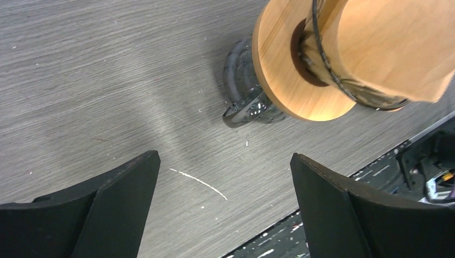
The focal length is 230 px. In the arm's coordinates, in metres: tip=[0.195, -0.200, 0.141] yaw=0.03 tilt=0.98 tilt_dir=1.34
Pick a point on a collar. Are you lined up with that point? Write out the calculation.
Collar: pixel (279, 75)
Going straight down, the gripper lands at: (186, 151)
Error right in the picture: about 0.053 m
Error up in the picture: about 0.063 m
Picture right, in the arm's axes = (cos(yaw), sin(yaw)) = (cos(0.03), sin(0.03)) = (1.000, 0.030)
Picture up, in the arm's axes = (-sin(yaw), cos(yaw)) = (-0.030, 1.000)
Move = error right * picture right + error up * picture up = 0.053 * (1.000, 0.030) + 0.063 * (-0.030, 1.000) = (0.051, 0.065) m
New position = tip + move = (0.195, -0.200) + (0.051, 0.065) = (0.246, -0.135) m
Length of the move = sqrt(0.051^2 + 0.065^2) = 0.083 m
Lined up (within 0.02 m)? 0.083 >= 0.02, so no
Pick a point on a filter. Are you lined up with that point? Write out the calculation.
Filter: pixel (397, 43)
Going straight down, the gripper lands at: (186, 151)
Error right in the picture: about 0.078 m
Error up in the picture: about 0.063 m
Picture right, in the arm's axes = (cos(yaw), sin(yaw)) = (cos(0.03), sin(0.03)) = (1.000, 0.030)
Picture up, in the arm's axes = (-sin(yaw), cos(yaw)) = (-0.030, 1.000)
Move = error right * picture right + error up * picture up = 0.078 * (1.000, 0.030) + 0.063 * (-0.030, 1.000) = (0.076, 0.065) m
New position = tip + move = (0.195, -0.200) + (0.076, 0.065) = (0.271, -0.135) m
Length of the move = sqrt(0.076^2 + 0.065^2) = 0.100 m
Lined up (within 0.02 m)? 0.100 >= 0.02, so no
